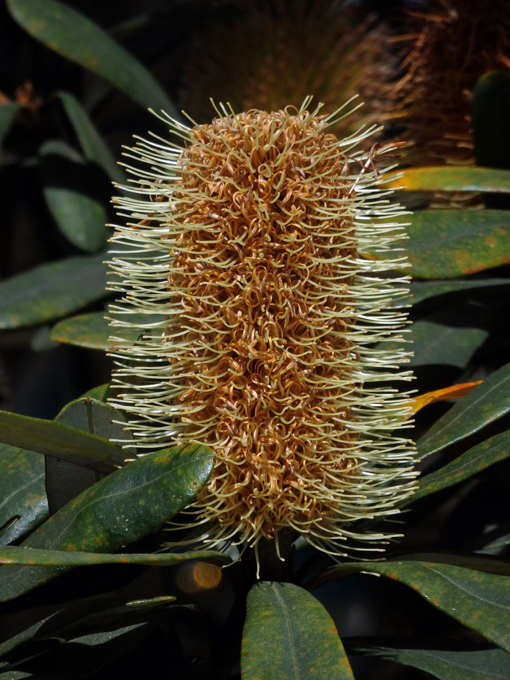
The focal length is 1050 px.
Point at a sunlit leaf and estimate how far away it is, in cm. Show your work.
Location: (97, 330)
Edge pixels: (50, 334), (160, 319)
Size in the image = √((160 - 50)² + (334 - 319)²) = 111 px
Real size ≈ 3.1 cm
Distance = focal length · real size / size in the image = 1050 · 3.1 / 111 = 29.3 cm
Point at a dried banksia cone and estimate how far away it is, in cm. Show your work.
Location: (267, 322)
Edge pixels: (230, 111), (308, 540)
Size in the image = √((308 - 230)² + (540 - 111)²) = 436 px
Real size ≈ 10.0 cm
Distance = focal length · real size / size in the image = 1050 · 10.0 / 436 = 24.1 cm
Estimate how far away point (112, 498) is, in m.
0.221
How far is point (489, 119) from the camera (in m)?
0.306
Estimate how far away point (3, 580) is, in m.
0.230
